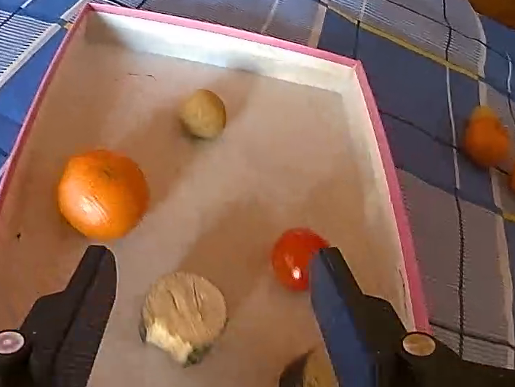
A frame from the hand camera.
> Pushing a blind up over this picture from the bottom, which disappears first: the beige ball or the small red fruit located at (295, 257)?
The small red fruit
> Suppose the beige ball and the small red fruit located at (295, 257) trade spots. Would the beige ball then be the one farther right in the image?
Yes
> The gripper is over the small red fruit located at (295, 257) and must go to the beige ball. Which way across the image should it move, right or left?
Left
